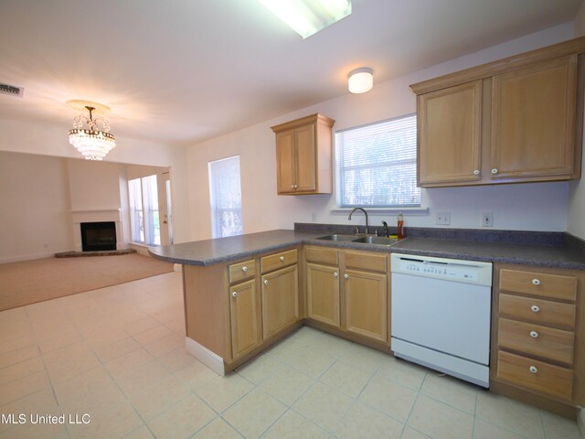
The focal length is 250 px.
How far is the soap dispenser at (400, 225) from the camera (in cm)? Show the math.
Opposite edges: (400, 212), (400, 239)
Real span: about 25.2 cm
Span in pixels = 239 - 212 = 27 px
Depth = focal length * real span / span in pixels = 250 * 25.2 / 27 = 233.3 cm
